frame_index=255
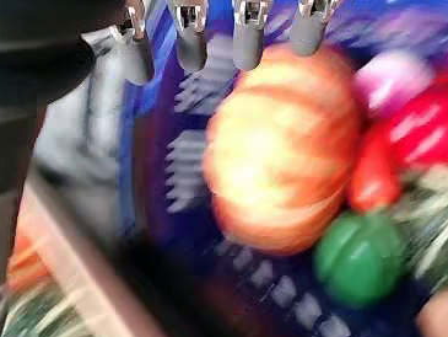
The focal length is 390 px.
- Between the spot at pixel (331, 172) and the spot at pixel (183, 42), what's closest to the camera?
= spot at pixel (183, 42)
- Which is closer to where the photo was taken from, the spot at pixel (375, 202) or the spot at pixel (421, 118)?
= spot at pixel (421, 118)
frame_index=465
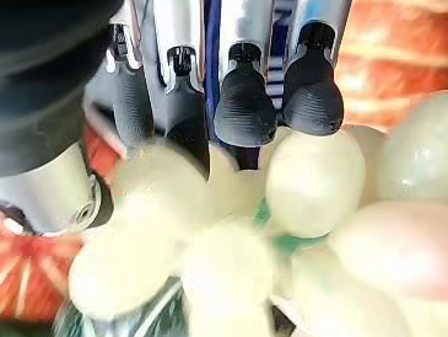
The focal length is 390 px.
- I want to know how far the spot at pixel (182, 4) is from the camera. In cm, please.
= 11.0
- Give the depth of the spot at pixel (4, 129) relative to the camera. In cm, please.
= 5.3
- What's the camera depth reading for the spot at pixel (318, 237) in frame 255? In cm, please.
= 38.4
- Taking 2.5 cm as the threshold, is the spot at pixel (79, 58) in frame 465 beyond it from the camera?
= yes
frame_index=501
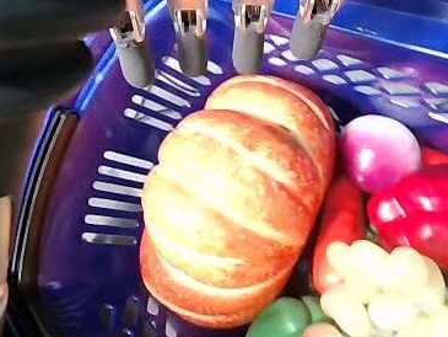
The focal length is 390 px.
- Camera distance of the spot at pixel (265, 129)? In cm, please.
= 25.7
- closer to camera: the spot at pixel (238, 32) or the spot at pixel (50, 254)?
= spot at pixel (238, 32)
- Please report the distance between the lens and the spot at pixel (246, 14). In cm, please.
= 14.9
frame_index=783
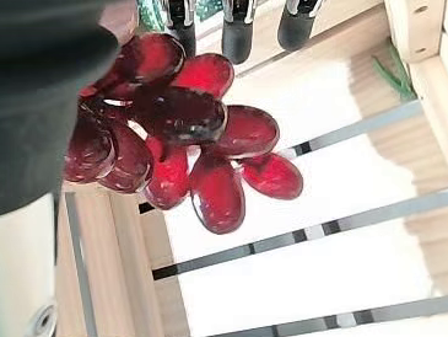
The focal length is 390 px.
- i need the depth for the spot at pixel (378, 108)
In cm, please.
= 31.8
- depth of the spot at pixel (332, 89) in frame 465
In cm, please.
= 10.7
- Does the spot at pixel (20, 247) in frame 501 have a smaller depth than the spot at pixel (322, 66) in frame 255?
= yes
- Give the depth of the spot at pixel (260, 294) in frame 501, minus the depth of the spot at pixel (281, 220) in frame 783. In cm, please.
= -6.5
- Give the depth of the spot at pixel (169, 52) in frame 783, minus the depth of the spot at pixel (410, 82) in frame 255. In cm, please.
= -21.3
